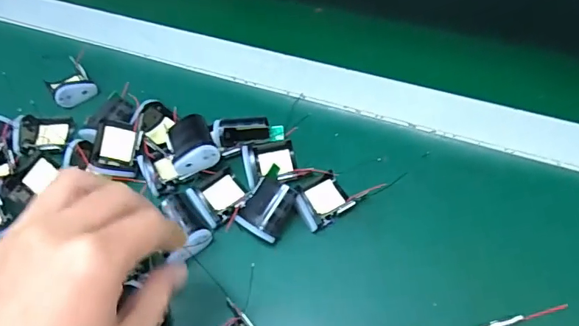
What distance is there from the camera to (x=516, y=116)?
382 mm

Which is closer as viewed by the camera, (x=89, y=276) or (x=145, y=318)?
(x=89, y=276)

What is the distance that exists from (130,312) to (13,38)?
474 mm

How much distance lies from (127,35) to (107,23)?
0.111 feet

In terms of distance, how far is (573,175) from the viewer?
13.76 inches

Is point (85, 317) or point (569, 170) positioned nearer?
point (85, 317)

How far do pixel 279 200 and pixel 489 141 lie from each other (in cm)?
18.4

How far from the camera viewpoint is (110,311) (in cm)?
17.2

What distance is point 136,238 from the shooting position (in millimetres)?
179

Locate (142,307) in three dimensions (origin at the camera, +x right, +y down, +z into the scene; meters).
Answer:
(-0.064, 0.063, 0.195)

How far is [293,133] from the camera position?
378 millimetres

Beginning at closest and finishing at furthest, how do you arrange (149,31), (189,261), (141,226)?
1. (141,226)
2. (189,261)
3. (149,31)

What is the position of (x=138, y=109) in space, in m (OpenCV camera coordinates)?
(-0.130, -0.046, 0.382)

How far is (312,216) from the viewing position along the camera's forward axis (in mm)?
326

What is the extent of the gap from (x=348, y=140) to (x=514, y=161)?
0.134 metres

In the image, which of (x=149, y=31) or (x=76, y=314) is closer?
(x=76, y=314)

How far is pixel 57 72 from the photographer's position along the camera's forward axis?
522mm

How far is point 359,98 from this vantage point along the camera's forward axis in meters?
0.400

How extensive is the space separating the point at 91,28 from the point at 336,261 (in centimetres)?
35.7

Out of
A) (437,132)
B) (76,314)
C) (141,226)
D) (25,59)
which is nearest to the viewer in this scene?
(76,314)

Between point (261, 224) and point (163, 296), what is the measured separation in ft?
0.382

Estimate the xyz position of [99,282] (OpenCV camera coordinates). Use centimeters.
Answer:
(-7.0, 4.4, 16.4)

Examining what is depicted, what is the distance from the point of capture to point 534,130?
1.215 ft
